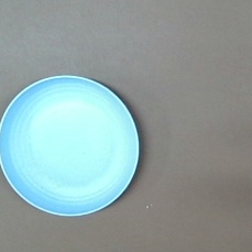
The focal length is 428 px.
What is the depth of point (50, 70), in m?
0.608
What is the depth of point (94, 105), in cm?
60.7
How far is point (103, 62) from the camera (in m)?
0.607
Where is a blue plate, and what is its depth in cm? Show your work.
Location: (69, 145)
Opposite edges: (46, 78), (90, 213)
Size in the image = √((90 - 46)² + (213 - 78)²) = 142 px
Real size ≈ 20.0 cm
Distance = focal length × real size / size in the image = 428 × 20.0 / 142 = 60.3 cm
